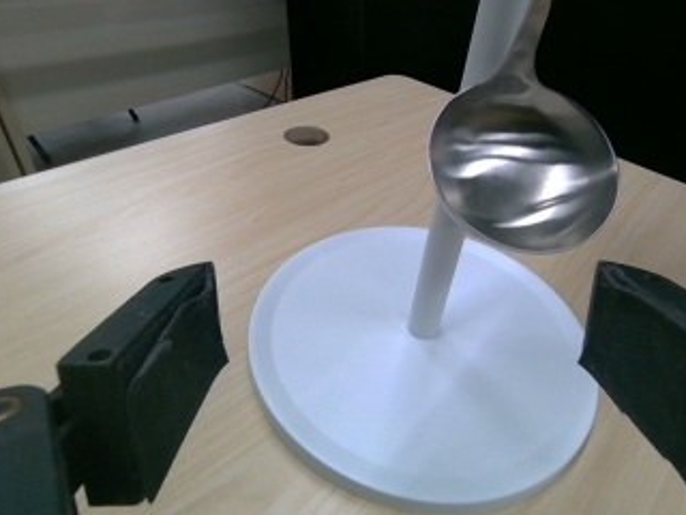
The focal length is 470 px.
- Find the depth of the spot at (x=146, y=273).
- The camera's distance to the spot at (x=146, y=273) comes out to 327 millimeters.
- Estimate the camera's range to the bowl at (x=524, y=162).
- From the look of it, the bowl at (x=524, y=162) is 156 millimeters from the camera.
- Estimate the camera's range to the spot at (x=311, y=277).
- The estimated depth of the spot at (x=311, y=277) from the camera is 317 millimeters.
- What distance is the spot at (x=264, y=179) from the camera at?
- The estimated depth of the spot at (x=264, y=179) from the camera is 431 millimeters.
